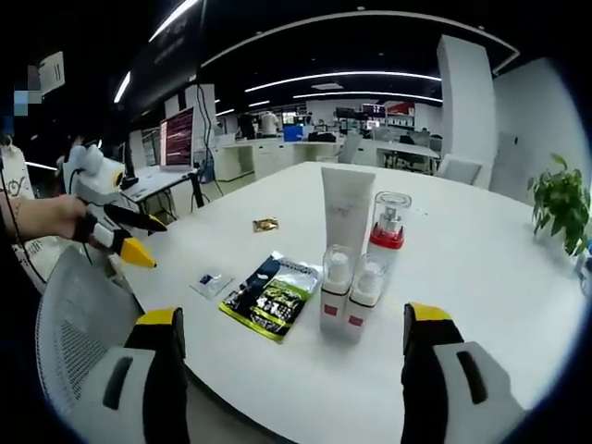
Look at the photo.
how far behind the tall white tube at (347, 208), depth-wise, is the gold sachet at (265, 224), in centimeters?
29.6 centimetres.
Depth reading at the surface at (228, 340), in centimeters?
21.8 centimetres.
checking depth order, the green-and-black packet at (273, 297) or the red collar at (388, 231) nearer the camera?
The red collar.
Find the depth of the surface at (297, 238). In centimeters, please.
44.0 centimetres.
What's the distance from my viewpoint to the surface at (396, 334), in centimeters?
20.3 centimetres.
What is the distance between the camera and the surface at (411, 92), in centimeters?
414.9 centimetres.
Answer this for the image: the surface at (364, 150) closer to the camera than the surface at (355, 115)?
Yes.
